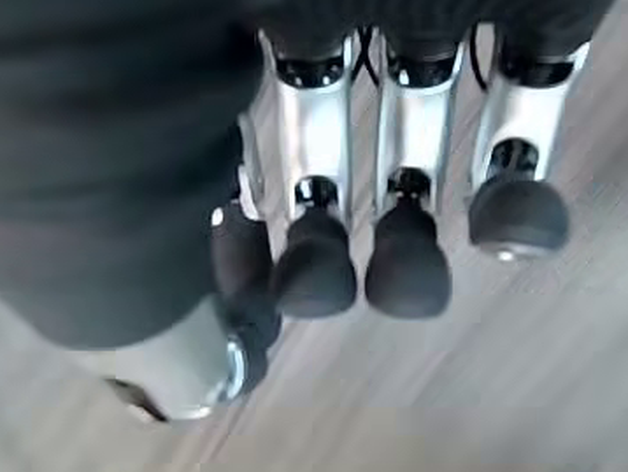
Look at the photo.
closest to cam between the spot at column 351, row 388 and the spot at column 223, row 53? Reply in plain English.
That would be the spot at column 223, row 53.
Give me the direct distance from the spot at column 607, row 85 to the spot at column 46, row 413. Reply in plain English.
The distance is about 1017 millimetres.
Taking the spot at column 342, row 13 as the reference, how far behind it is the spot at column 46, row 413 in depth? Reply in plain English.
922 millimetres behind.
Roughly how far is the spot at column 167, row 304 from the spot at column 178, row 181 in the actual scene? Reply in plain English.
About 20 millimetres, straight-line.
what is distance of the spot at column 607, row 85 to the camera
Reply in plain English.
Close to 478 millimetres.
